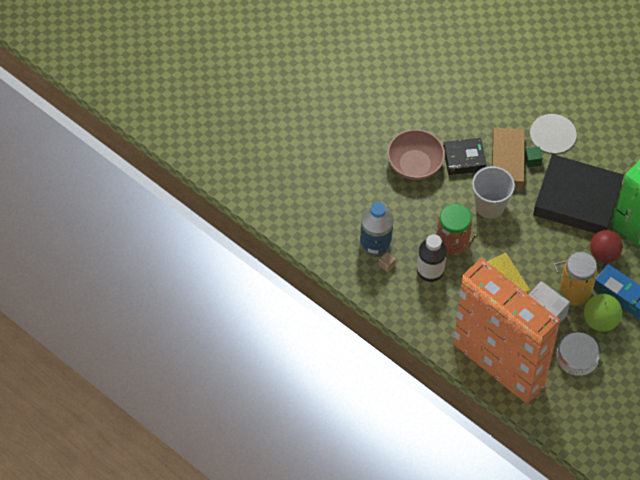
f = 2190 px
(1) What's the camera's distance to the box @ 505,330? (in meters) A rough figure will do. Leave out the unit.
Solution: 4.2
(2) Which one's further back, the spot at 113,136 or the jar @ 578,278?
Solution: spot at 113,136
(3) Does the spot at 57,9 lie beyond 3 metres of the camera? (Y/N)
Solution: Y
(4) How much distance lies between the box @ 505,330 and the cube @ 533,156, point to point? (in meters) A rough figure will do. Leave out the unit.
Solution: 0.5
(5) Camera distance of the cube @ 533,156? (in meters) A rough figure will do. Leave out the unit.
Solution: 4.6
